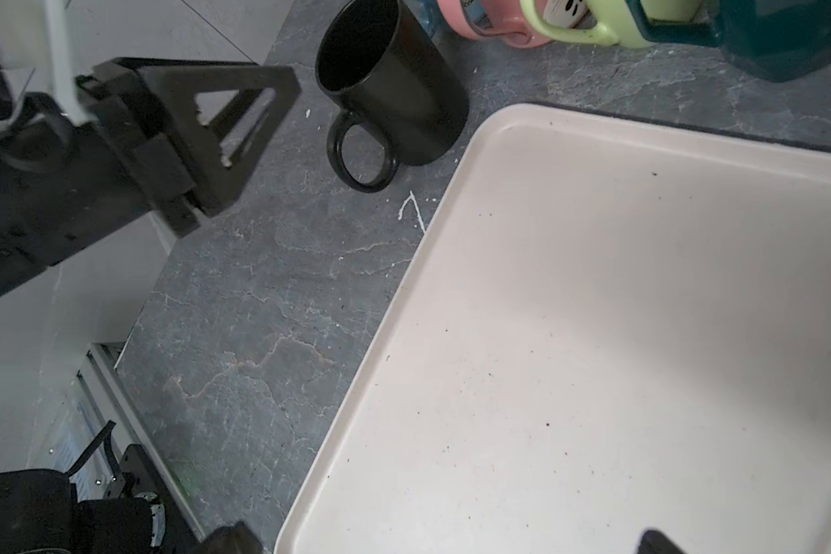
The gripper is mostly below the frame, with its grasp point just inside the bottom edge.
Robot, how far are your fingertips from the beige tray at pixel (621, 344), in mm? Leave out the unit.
195
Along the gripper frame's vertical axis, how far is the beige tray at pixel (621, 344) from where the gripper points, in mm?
52 down
